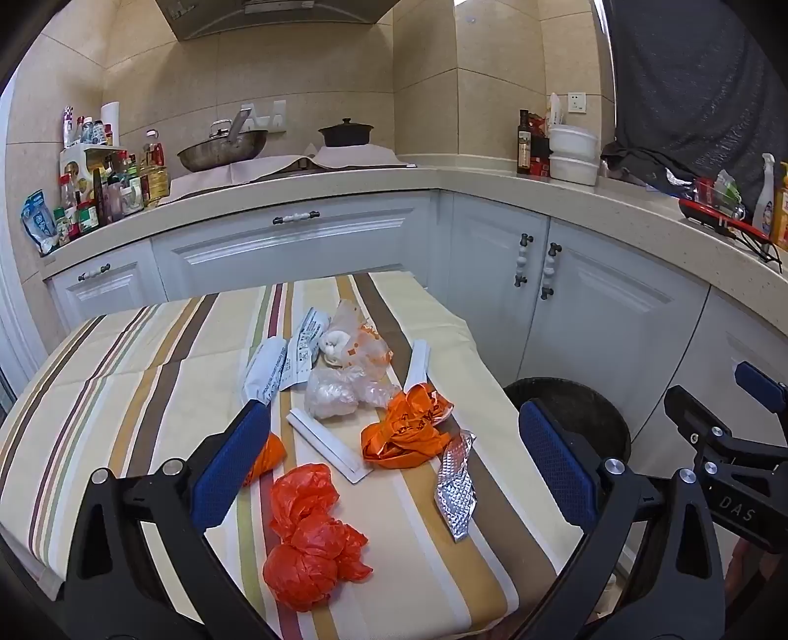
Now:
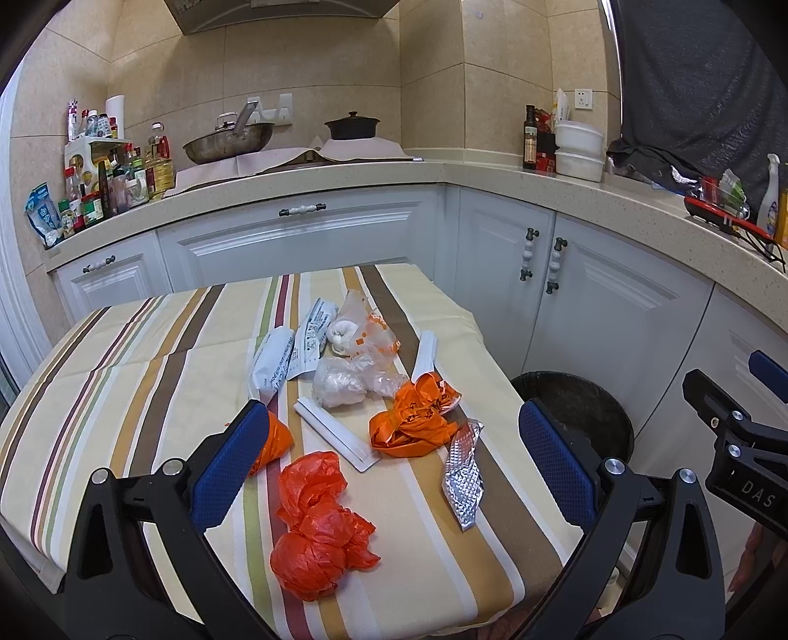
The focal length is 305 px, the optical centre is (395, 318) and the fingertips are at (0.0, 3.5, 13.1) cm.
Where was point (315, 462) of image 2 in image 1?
[307, 474]
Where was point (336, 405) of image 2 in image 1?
[328, 417]
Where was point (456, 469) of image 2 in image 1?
[448, 481]
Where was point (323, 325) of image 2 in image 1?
[315, 335]
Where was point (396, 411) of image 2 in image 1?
[387, 422]
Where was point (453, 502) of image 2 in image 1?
[446, 513]
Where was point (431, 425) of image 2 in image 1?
[423, 436]
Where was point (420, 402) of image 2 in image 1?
[412, 414]
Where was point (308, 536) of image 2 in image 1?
[300, 548]
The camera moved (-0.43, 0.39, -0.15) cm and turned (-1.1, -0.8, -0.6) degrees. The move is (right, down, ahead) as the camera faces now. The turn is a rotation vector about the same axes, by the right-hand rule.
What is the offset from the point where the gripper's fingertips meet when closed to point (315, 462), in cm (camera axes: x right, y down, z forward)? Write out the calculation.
Match in image 1: (307, 474)
Lens distortion: too large to triangulate
Estimated depth ≈ 16.6 cm
Right of the camera ≈ -4.8 cm
Down from the camera ≈ 8.7 cm
Offset = (right, down, depth) − fingertips = (-4.8, 8.7, 16.6) − (0.0, 3.5, 13.1) = (-4.8, 5.2, 3.5) cm
If I closed now, would that point be between the fingertips? no
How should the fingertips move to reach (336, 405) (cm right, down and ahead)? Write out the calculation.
Match in image 1: (328, 417)
Lens distortion: small
With the camera's turn undone = (328, 417) rotated by (1.1, 0.8, 0.6) degrees = (332, 410)
Disparity in y = 410 − 405 = 5 px, too small to triangulate
Estimated depth ≈ 24.5 cm
Right of the camera ≈ -4.9 cm
Down from the camera ≈ 7.4 cm
Offset = (right, down, depth) − fingertips = (-4.9, 7.4, 24.5) − (0.0, 3.5, 13.1) = (-4.9, 3.9, 11.4) cm
If I closed now, would that point be between the fingertips? no
